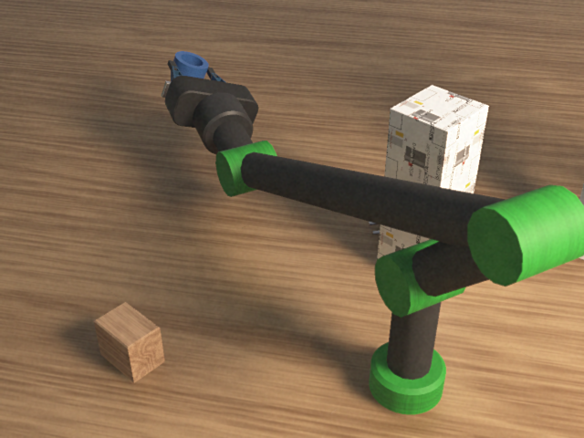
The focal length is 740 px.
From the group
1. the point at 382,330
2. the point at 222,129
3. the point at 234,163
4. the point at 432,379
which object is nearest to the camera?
the point at 432,379

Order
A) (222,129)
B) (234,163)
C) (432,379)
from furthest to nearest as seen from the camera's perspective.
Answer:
(222,129) → (234,163) → (432,379)

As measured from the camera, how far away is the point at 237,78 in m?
1.276

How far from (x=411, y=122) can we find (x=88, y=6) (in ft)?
3.416

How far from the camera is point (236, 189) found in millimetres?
845

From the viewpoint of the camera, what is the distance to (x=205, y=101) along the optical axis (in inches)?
36.19

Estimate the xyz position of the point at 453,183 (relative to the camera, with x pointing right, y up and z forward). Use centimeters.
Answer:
(16.6, 3.6, 76.3)

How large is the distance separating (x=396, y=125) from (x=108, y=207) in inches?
16.27

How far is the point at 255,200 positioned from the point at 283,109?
0.255 metres

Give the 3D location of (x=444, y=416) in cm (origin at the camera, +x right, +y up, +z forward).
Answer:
(14.2, -18.4, 69.2)

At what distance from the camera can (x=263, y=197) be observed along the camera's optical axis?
98.3 cm

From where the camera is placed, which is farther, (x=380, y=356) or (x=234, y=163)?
(x=234, y=163)

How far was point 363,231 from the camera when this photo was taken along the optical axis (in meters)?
0.923

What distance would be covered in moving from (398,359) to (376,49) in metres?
0.827

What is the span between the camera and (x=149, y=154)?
3.515ft

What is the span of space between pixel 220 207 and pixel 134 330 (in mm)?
285

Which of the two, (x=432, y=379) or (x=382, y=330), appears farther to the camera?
(x=382, y=330)

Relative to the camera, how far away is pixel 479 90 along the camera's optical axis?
1.237 metres

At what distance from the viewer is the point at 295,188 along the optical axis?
2.398ft

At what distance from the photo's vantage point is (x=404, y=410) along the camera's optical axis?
0.686 m

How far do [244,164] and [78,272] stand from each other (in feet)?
0.755

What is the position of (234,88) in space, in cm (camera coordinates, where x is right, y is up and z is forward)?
(-7.5, 16.9, 96.6)

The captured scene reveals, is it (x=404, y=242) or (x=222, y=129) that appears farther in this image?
(x=222, y=129)
